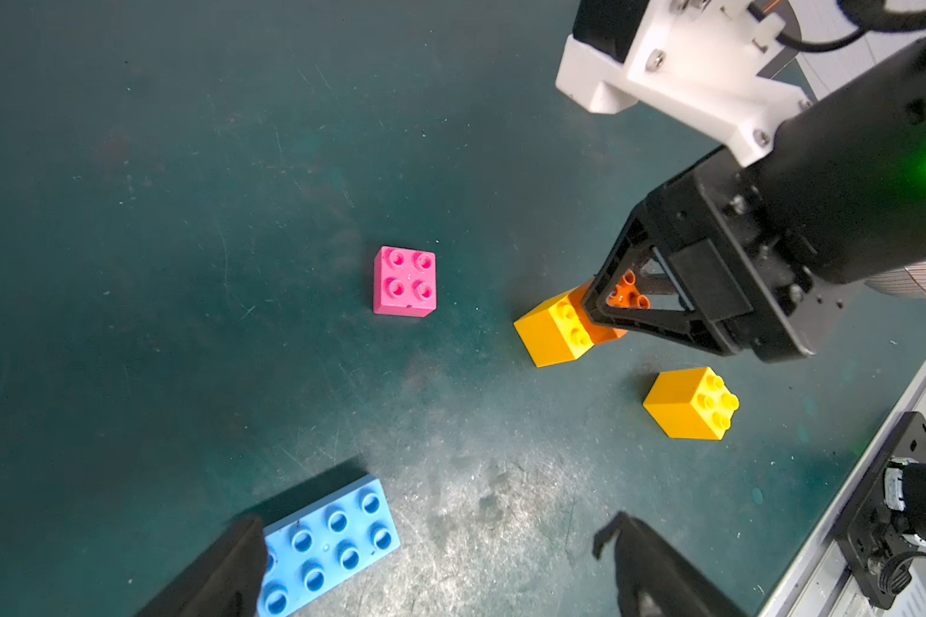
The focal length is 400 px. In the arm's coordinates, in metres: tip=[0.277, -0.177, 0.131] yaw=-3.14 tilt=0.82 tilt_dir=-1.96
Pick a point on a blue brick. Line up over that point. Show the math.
Blue brick: pixel (332, 539)
Spot straight below the gripper: (360, 493)
Gap right in the picture ≈ -0.012 m
Gap up in the picture ≈ -0.017 m
Picture right, in the arm's axes = (cos(yaw), sin(yaw)) = (cos(-3.14), sin(-3.14)) = (-1.000, -0.002)
Picture up, in the arm's axes = (-sin(yaw), cos(yaw)) = (0.002, -1.000)
Move = gap right × picture right + gap up × picture up = -0.012 × (-1.000, -0.002) + (-0.017) × (0.002, -1.000) = (0.012, 0.017) m
Goal = tip + move = (0.277, -0.177) + (0.012, 0.017) = (0.289, -0.160) m
Distance to move = √(0.012² + 0.017²) = 0.021 m
Lined up before the move (within 0.02 m)? 0.021 ≥ 0.02, so no
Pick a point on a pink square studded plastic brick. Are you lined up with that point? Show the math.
Pink square studded plastic brick: pixel (403, 270)
Spot straight below the gripper: (360, 493)
Gap right in the picture ≈ 0.017 m
Gap up in the picture ≈ 0.105 m
Picture right, in the arm's axes = (cos(yaw), sin(yaw)) = (cos(-3.14), sin(-3.14)) = (-1.000, -0.002)
Picture up, in the arm's axes = (-sin(yaw), cos(yaw)) = (0.002, -1.000)
Move = gap right × picture right + gap up × picture up = 0.017 × (-1.000, -0.002) + 0.105 × (0.002, -1.000) = (-0.017, -0.105) m
Goal = tip + move = (0.277, -0.177) + (-0.017, -0.105) = (0.260, -0.282) m
Distance to move = √((-0.017)² + (-0.105)²) = 0.106 m
Lined up (within 0.02 m)? 0.106 ≥ 0.02, so no
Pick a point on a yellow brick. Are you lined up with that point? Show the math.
Yellow brick: pixel (691, 406)
Spot straight below the gripper: (360, 493)
Gap right in the picture ≈ 0.201 m
Gap up in the picture ≈ 0.040 m
Picture right, in the arm's axes = (cos(yaw), sin(yaw)) = (cos(-3.14), sin(-3.14)) = (-1.000, -0.002)
Picture up, in the arm's axes = (-sin(yaw), cos(yaw)) = (0.002, -1.000)
Move = gap right × picture right + gap up × picture up = 0.201 × (-1.000, -0.002) + 0.040 × (0.002, -1.000) = (-0.201, -0.040) m
Goal = tip + move = (0.277, -0.177) + (-0.201, -0.040) = (0.076, -0.217) m
Distance to move = √((-0.201)² + (-0.040)²) = 0.205 m
Lined up (within 0.02 m)? 0.205 ≥ 0.02, so no
